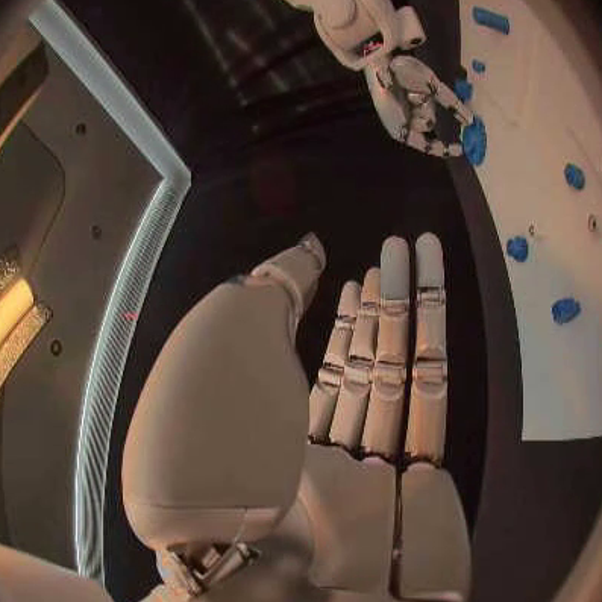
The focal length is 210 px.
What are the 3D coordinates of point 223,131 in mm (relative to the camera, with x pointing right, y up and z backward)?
(-589, 1097, -1361)

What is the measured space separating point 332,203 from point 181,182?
1.416 metres

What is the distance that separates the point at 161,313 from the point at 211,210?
0.623 meters

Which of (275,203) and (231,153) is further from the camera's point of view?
(231,153)

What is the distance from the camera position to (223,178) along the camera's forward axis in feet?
4.400

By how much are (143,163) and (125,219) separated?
0.427 meters

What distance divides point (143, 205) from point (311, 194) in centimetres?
128.9

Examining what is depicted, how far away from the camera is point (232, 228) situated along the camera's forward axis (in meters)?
1.074

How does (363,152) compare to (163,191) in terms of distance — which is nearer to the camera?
(363,152)

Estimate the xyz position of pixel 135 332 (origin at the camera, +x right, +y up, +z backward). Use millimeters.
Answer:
(-1097, -149, -1077)

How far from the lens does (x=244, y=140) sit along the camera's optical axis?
1375 mm

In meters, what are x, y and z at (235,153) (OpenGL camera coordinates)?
(-0.498, 0.947, -1.432)

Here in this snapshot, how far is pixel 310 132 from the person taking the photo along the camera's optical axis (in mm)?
1179

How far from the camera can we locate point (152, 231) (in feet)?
4.126

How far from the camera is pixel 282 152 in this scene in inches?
46.80

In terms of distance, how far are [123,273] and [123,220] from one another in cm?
32.5

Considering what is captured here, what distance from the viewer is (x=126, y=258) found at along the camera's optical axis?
3.622 ft

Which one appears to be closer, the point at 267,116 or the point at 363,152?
the point at 363,152

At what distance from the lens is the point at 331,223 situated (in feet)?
2.802

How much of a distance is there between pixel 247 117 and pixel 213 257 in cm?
94.0

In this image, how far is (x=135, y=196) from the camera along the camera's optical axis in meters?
1.167
